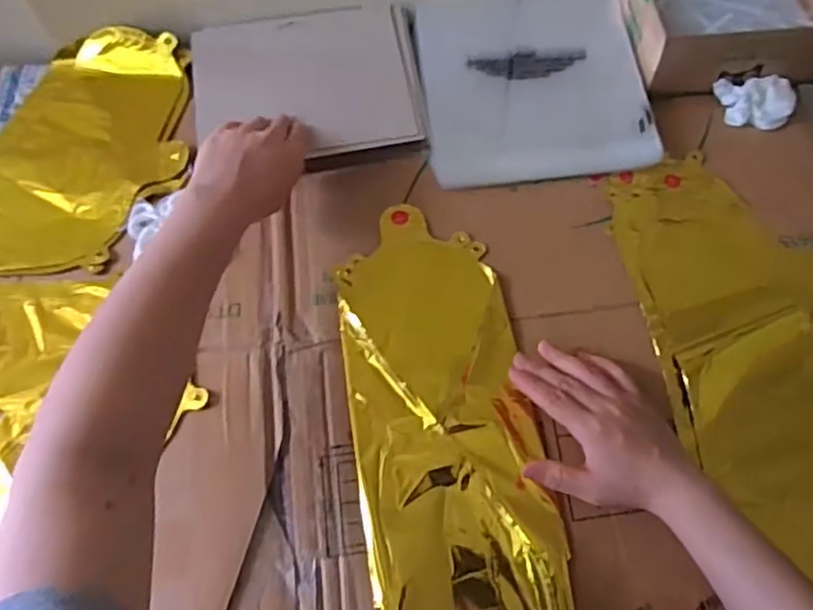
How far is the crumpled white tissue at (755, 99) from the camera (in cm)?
59.9
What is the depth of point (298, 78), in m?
0.589
